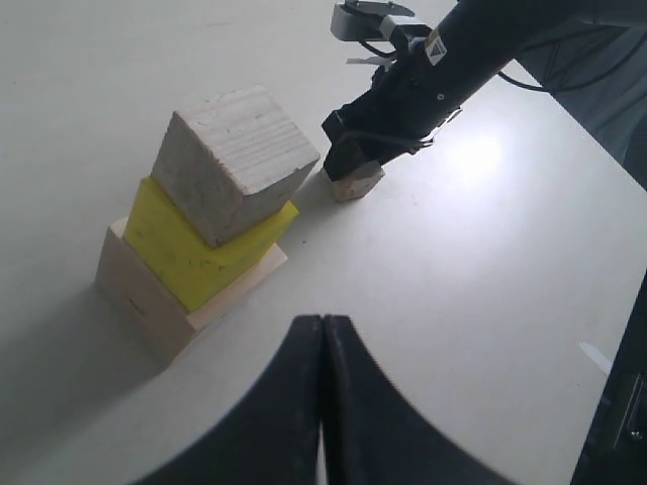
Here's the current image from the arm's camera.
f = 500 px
Q: Say the depth of the spot at pixel (x=590, y=271). Answer in centimetres.
A: 61.0 centimeters
Q: Tell me whether the spot at pixel (x=76, y=268) is closer to the camera than the spot at pixel (x=511, y=431). (Y/N)
A: Y
Q: Can you tell how far the spot at pixel (x=480, y=24) is from the camera, in centimetres?
A: 32.5 centimeters
Q: Find the distance between the spot at pixel (x=570, y=307) and the camera. Answer in centimetres.
A: 55.9 centimeters
Q: Say the depth of the spot at pixel (x=413, y=188). Answer in centimetres.
A: 54.3 centimeters
Q: Depth to the spot at pixel (x=33, y=59), please. Answer in centimetres.
A: 41.4 centimeters
Q: Find the real distance, not the image one, between the spot at pixel (x=76, y=268) and the spot at pixel (x=511, y=431). Answer in centimetres.
A: 37.8 centimeters
Q: I'm wondering how far the spot at pixel (x=570, y=307) is from the spot at pixel (x=590, y=271). Answer in centimetres.
A: 7.9 centimeters
